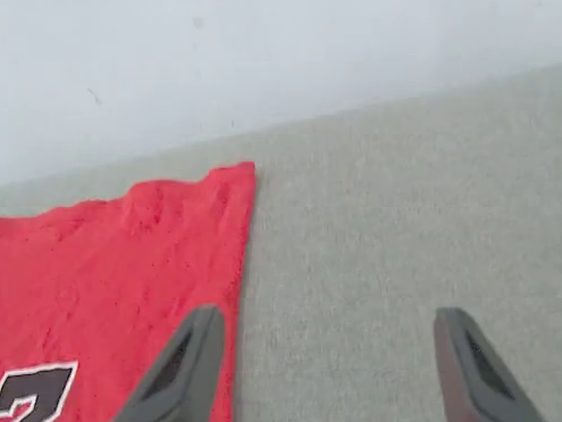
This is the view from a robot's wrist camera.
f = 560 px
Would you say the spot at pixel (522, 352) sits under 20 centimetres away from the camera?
No.
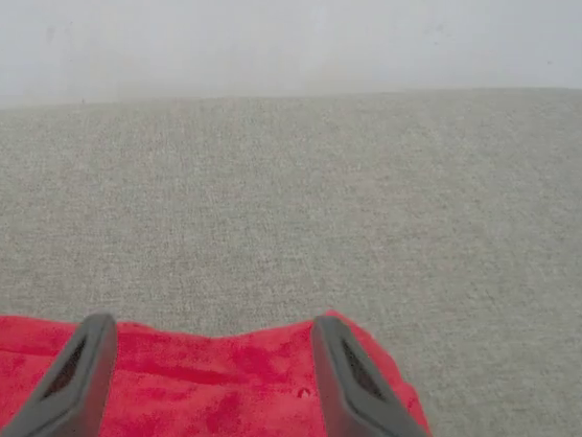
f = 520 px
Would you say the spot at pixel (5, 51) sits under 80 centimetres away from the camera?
Yes.
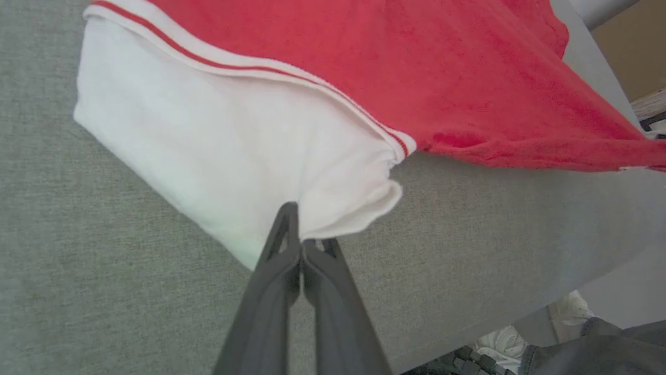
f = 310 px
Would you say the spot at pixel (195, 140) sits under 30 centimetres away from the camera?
Yes.
